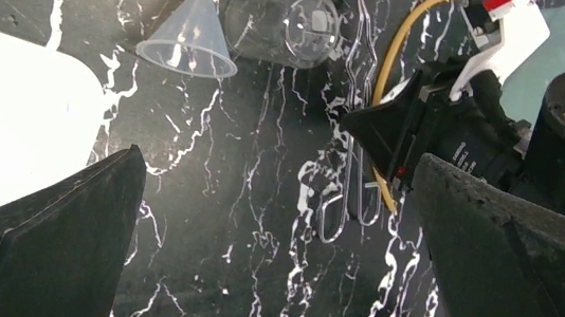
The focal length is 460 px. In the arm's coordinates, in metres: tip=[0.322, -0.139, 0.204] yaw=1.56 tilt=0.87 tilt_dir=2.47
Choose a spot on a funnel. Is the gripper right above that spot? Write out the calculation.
Funnel: at (196, 35)
Where the gripper would land: (109, 77)
Offset right in the picture ≈ 0.044 m
Offset up in the picture ≈ 0.027 m
Picture right, in the arm's axes = (cos(yaw), sin(yaw)) = (cos(1.56), sin(1.56)) = (0.011, 1.000)
Picture up, in the arm's axes = (-sin(yaw), cos(yaw)) = (-1.000, 0.011)
Move = offset right × picture right + offset up × picture up = 0.044 × (0.011, 1.000) + 0.027 × (-1.000, 0.011) = (-0.027, 0.044) m
Target = tip + move = (0.322, -0.139) + (-0.027, 0.044) = (0.295, -0.095) m
Distance to move = √((-0.027)² + 0.044²) = 0.052 m
Lined up (within 0.02 m)? 0.052 ≥ 0.02, so no
